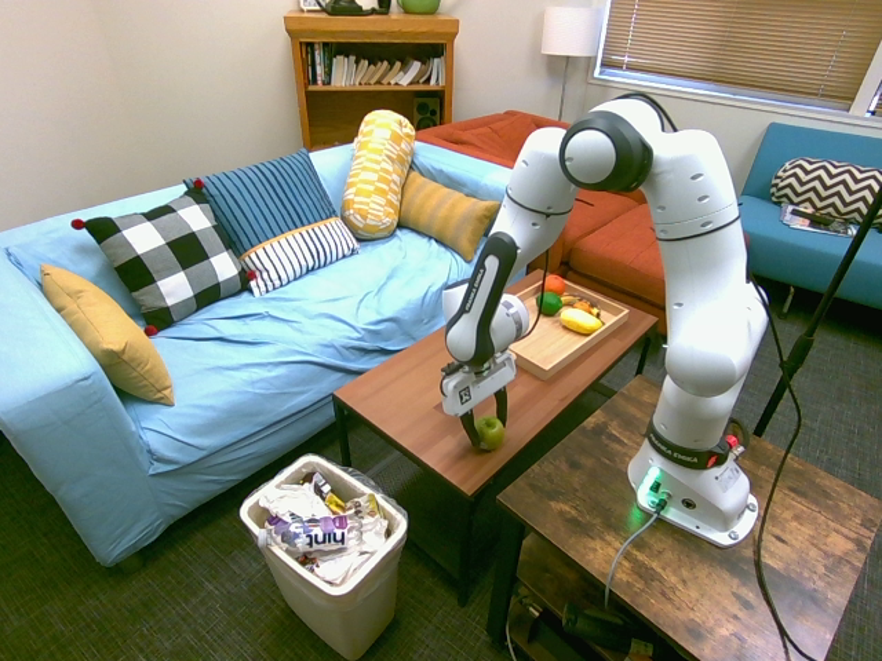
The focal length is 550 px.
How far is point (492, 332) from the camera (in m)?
0.956
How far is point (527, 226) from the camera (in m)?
0.873
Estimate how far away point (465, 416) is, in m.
1.134
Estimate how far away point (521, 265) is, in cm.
89.6
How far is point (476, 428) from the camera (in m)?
1.148
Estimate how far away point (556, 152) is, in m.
0.814
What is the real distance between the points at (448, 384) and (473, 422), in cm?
11.0
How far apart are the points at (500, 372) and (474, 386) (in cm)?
8.1
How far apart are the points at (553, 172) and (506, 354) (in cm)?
45.1
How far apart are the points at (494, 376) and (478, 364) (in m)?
0.194
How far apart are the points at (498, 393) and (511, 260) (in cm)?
39.6
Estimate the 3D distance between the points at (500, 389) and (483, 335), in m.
0.281
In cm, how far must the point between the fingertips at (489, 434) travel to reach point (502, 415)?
5.0
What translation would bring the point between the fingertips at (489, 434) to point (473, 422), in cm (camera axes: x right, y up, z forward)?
-3.9, 3.6, -5.7
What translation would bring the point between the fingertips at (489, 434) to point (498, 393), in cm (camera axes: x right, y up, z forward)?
1.7, 9.1, -0.7
